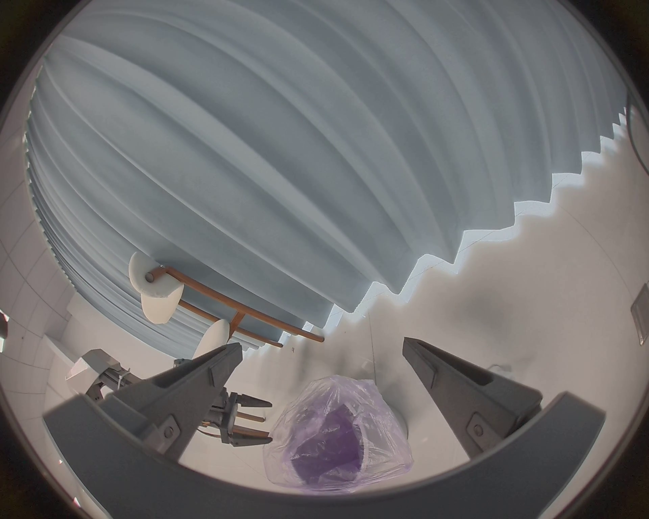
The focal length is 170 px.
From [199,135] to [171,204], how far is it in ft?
0.786

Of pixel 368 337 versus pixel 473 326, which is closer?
pixel 473 326

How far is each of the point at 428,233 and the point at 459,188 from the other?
15.5 centimetres

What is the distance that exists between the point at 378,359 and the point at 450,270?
370 millimetres

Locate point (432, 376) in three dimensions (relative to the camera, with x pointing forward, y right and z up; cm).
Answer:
(6.3, 5.1, -5.5)

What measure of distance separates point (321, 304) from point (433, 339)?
0.452 metres

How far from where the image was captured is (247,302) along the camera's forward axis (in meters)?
0.625

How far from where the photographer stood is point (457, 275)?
0.463m

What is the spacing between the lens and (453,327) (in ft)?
1.293

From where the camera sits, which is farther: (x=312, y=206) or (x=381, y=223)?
(x=381, y=223)

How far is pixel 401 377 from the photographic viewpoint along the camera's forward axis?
0.420m

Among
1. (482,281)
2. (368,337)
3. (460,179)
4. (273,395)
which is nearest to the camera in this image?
(460,179)

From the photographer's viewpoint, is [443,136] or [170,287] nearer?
[443,136]

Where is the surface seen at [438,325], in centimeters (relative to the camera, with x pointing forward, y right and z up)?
(43.0, 33.3, -19.1)

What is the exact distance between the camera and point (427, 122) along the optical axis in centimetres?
25.0

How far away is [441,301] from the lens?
46.1cm

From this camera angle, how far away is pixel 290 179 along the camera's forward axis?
1.087 feet

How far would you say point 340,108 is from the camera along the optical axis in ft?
0.867

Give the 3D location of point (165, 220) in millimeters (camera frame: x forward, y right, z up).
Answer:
(419, -492, 121)

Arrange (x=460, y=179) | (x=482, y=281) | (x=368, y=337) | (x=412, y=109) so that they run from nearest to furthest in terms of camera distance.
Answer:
(x=412, y=109) → (x=460, y=179) → (x=482, y=281) → (x=368, y=337)

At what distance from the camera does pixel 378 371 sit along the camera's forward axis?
47.1 centimetres

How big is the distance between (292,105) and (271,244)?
1.142 feet

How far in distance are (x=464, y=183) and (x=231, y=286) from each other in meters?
0.781
